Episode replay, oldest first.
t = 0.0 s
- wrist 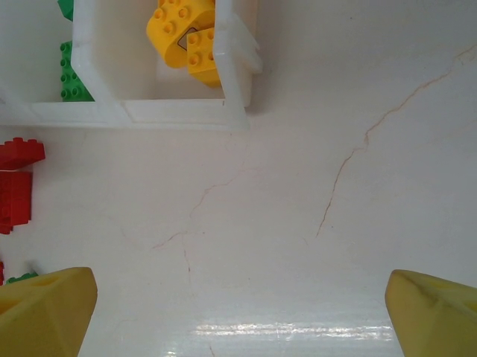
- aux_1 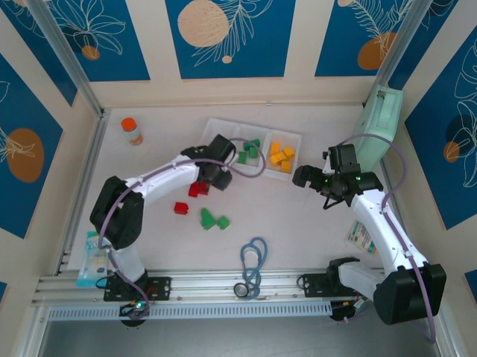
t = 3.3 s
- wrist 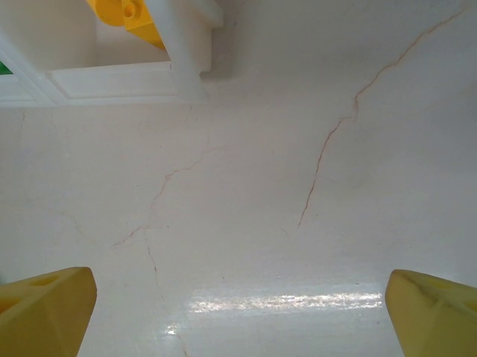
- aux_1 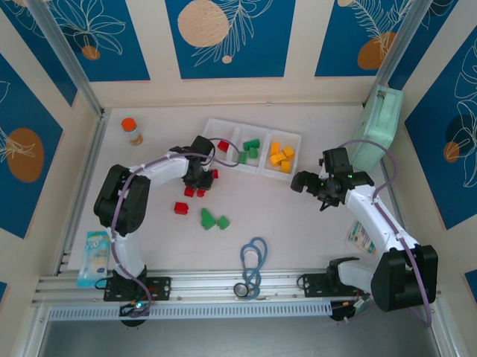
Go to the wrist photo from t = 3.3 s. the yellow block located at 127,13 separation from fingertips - 16.4 centimetres.
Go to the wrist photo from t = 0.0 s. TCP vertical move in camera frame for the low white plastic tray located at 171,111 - Up.
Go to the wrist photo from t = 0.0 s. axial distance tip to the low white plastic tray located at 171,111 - 16.2 centimetres.
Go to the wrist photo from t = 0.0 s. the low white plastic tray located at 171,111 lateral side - Left.
